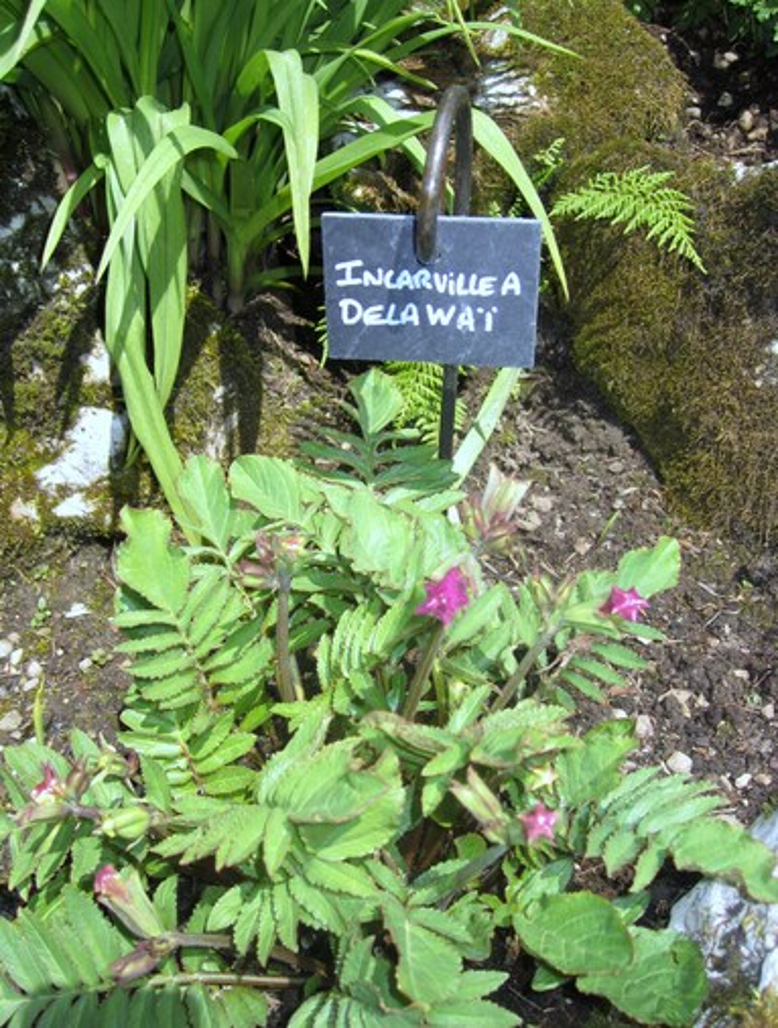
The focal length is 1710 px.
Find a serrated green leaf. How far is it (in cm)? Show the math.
Location: (575, 933)
Endpoints: (514, 917), (632, 951)
Apparent span = sqrt((632 - 514)**2 + (951 - 917)**2) = 123 px
True span ~ 4.9 cm
Depth = focal length * true span / apparent span = 1710 * 4.9 / 123 = 68.1 cm
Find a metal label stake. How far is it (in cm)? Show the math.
Location: (431, 212)
Endpoints: (443, 456), (451, 86)
Apparent span = sqrt((451 - 443)**2 + (456 - 86)**2) = 370 px
True span ~ 16.1 cm
Depth = focal length * true span / apparent span = 1710 * 16.1 / 370 = 74.4 cm
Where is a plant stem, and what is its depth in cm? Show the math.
Location: (230, 980)
Endpoints: (149, 980), (307, 980)
Apparent span = 307 - 149 = 158 px
True span ~ 6.6 cm
Depth = focal length * true span / apparent span = 1710 * 6.6 / 158 = 71.4 cm
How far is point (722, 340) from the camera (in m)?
0.952
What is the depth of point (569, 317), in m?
1.015
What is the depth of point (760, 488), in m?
0.939
